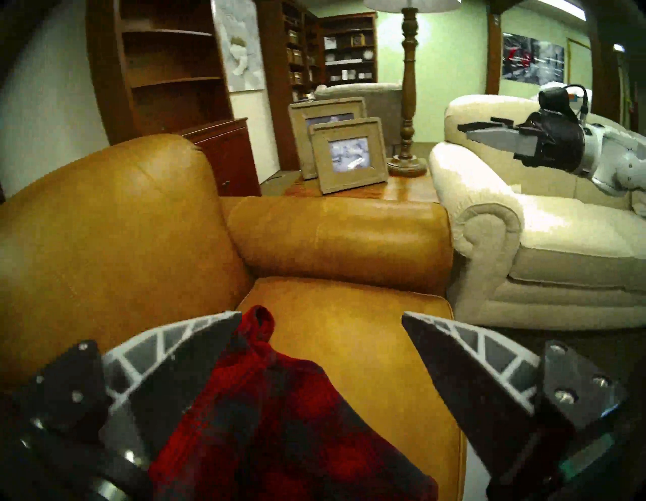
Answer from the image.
(1) Is the spot at pixel [391, 292] or the spot at pixel [164, 433] the nearer one?
Solution: The spot at pixel [391, 292] and the spot at pixel [164, 433] differ in depth, and the closer of them is the spot at pixel [164, 433].
(2) Could you estimate how far the spot at pixel [150, 252] is from the camera? [m]
Solution: Measured from the camera, the spot at pixel [150, 252] is 0.476 metres away.
(3) Find the distance between the spot at pixel [300, 81] and the camera. [m]
Solution: The distance between the lens and the spot at pixel [300, 81] is 3.081 metres.
(4) Compute the norm of the vector from the spot at pixel [391, 292] to the spot at pixel [376, 387]. [m]
Solution: The spot at pixel [391, 292] and the spot at pixel [376, 387] are 0.265 metres apart.
(5) Taking depth into account, what's the distance between the spot at pixel [281, 258] and the spot at pixel [164, 433]? [m]
Solution: Measured in 3D, the distance from the spot at pixel [281, 258] to the spot at pixel [164, 433] is 0.636 metres.
(6) Quick one: the spot at pixel [272, 249] nearer the lens than the spot at pixel [376, 387]? (Y/N)
Solution: N
(7) What is the direct line distance between the spot at pixel [272, 249] and the spot at pixel [150, 252]? [m]
Solution: The actual distance between the spot at pixel [272, 249] and the spot at pixel [150, 252] is close to 0.307 metres.
